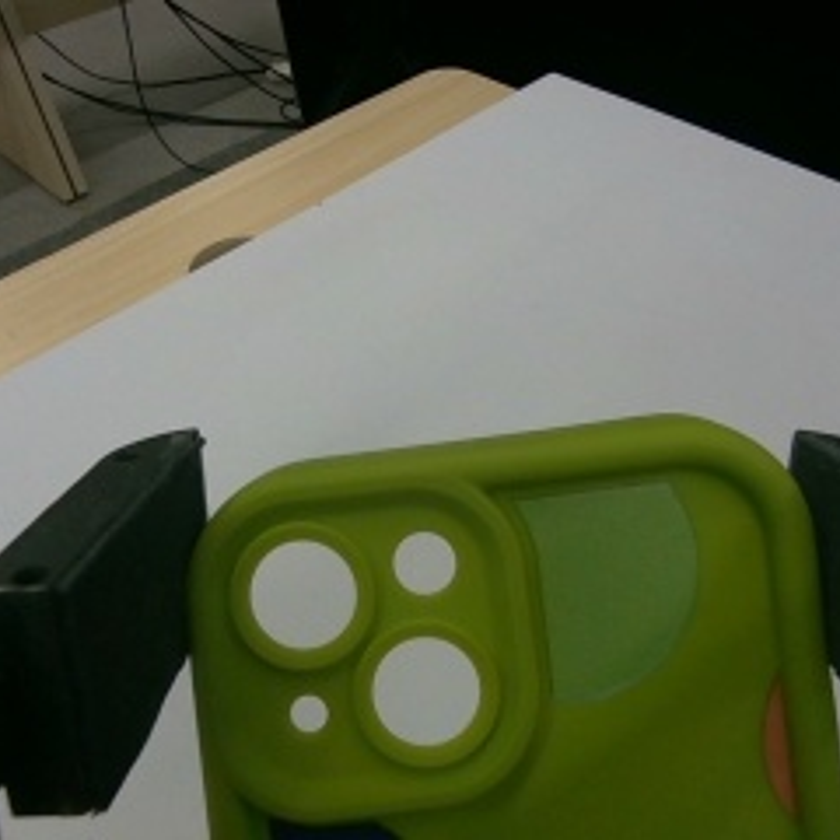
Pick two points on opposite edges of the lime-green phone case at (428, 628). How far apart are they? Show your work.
Physical span ≈ 7.0 cm
Edges: (190, 628), (820, 628)
Span in pixels = 820 − 190 = 630 px
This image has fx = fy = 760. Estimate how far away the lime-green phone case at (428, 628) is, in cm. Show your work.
Depth = focal length × physical span ÷ span in pixels = 760 × 7.0 ÷ 630 = 8.4 cm
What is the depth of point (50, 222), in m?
1.54
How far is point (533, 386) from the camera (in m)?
0.32
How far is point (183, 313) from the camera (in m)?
0.35
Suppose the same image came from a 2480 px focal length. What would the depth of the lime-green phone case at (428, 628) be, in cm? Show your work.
Depth = focal length × physical span ÷ span in pixels = 2480 × 7.0 ÷ 630 = 27.6 cm
